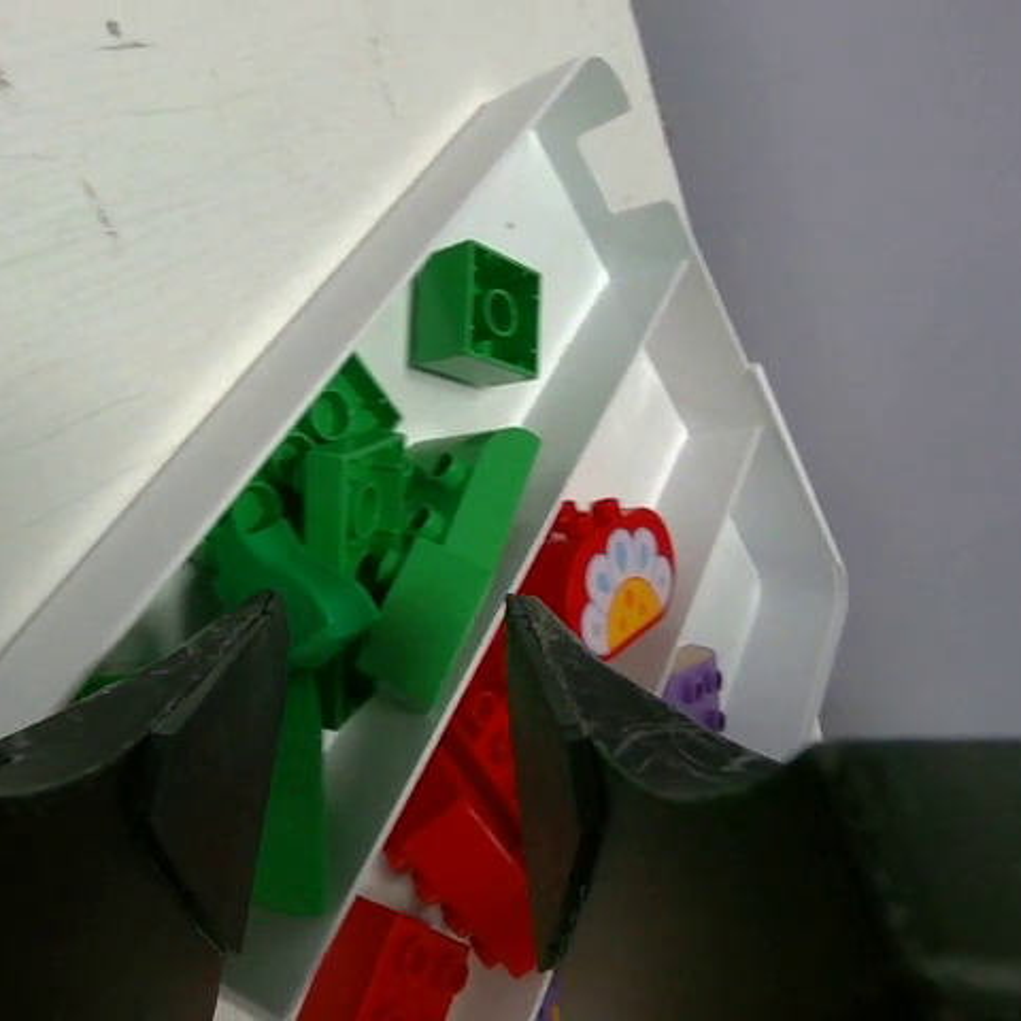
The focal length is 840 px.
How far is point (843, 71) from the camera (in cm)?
36.1
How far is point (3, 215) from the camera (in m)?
0.161
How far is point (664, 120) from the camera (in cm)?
41.3
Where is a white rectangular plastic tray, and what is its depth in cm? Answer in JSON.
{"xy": [649, 409], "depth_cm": 33.1}
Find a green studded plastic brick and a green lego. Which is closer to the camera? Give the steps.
Green studded plastic brick: at (475, 298), depth ≈ 23.1 cm
Green lego: at (292, 866), depth ≈ 16.6 cm
Comparison: 16.6 < 23.1
Closer: green lego
